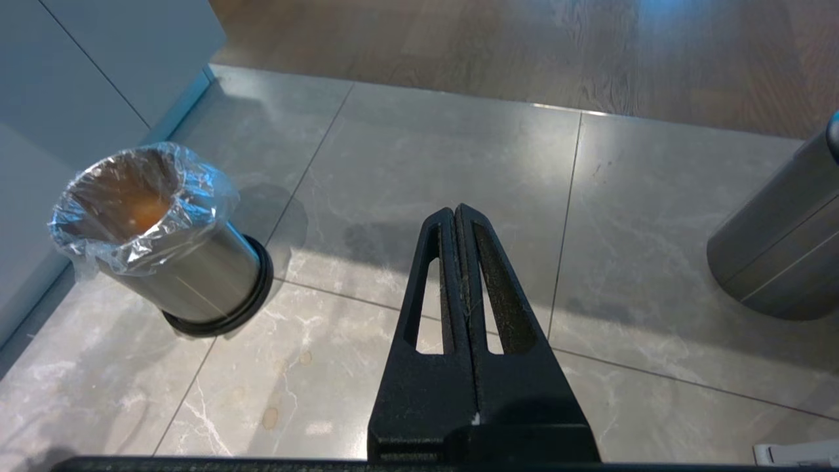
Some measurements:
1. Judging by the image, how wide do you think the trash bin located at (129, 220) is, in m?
The trash bin located at (129, 220): about 0.226 m.
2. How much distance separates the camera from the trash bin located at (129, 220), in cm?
Somewhere near 69.9 cm.
